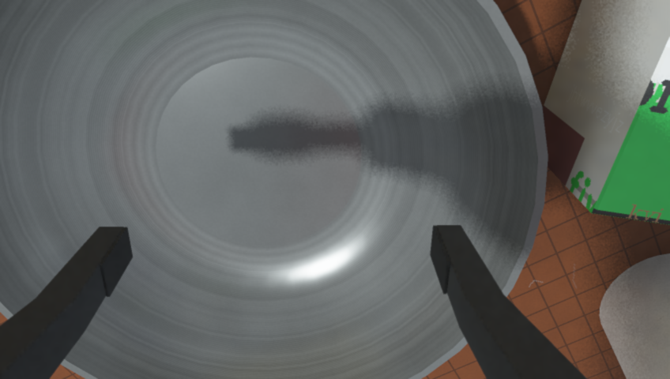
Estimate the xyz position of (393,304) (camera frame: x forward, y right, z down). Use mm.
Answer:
(216, 24, 47)

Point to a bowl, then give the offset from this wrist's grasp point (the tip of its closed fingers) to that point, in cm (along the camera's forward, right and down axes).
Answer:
[265,176], offset (7.3, -1.4, -1.8)

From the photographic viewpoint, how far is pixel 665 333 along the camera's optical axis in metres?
0.202

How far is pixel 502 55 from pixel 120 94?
131 mm

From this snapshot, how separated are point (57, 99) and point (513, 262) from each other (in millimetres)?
164

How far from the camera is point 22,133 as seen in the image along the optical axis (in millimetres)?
178

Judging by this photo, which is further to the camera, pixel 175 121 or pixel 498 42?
pixel 175 121

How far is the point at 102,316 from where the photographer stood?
8.14 inches

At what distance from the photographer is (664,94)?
14.6cm

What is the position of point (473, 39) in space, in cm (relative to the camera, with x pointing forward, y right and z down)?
(15.7, 4.1, -4.4)

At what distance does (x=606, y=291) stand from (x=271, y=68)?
0.181 m

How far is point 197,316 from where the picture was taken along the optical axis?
223 mm

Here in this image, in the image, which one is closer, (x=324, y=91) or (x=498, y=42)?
(x=498, y=42)

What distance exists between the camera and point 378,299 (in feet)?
0.719

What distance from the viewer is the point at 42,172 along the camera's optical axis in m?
0.188

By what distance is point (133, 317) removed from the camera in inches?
8.38

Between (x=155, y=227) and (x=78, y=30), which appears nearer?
(x=78, y=30)

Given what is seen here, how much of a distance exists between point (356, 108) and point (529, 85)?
0.066 meters
